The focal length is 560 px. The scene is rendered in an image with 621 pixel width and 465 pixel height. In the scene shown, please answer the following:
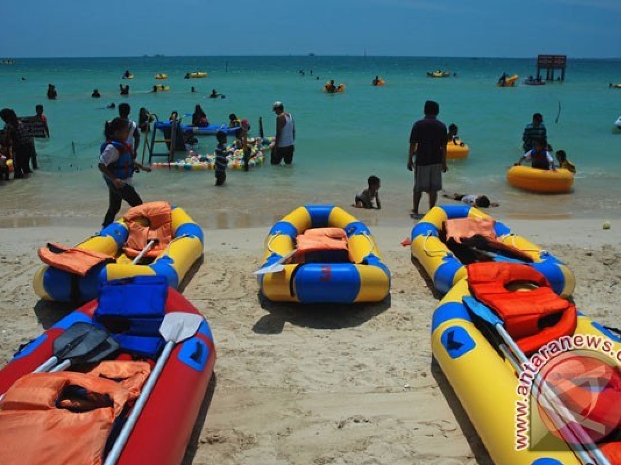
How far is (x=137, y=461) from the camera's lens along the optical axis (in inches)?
88.7

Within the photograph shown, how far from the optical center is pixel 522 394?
2685 mm

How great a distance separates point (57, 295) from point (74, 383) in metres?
1.92

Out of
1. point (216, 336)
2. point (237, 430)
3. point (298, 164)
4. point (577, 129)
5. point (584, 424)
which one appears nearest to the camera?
point (584, 424)

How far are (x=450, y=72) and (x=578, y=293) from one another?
67.4m

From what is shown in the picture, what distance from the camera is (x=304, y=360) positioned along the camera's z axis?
373 centimetres

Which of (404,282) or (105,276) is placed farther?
(404,282)

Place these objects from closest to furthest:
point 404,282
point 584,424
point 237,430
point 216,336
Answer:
point 584,424
point 237,430
point 216,336
point 404,282

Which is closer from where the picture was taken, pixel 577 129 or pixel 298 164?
pixel 298 164

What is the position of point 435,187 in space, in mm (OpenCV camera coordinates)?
(1565, -567, 7011)

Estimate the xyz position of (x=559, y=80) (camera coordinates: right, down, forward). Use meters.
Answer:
(21.18, -12.95, 47.62)

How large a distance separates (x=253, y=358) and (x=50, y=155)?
11050 mm

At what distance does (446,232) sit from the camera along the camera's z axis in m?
5.56

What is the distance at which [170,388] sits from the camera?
2.73 meters

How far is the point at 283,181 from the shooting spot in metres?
10.2

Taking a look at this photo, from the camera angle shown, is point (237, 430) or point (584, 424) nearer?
point (584, 424)

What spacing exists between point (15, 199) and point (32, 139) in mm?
2139

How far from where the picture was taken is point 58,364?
292 cm

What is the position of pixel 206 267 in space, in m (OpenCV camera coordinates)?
(-1.01, 0.34, 5.37)

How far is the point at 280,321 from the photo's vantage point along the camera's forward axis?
4282 mm

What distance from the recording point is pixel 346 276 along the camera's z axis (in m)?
4.17

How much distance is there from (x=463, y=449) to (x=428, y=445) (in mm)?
178

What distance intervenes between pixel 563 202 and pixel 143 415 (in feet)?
26.3
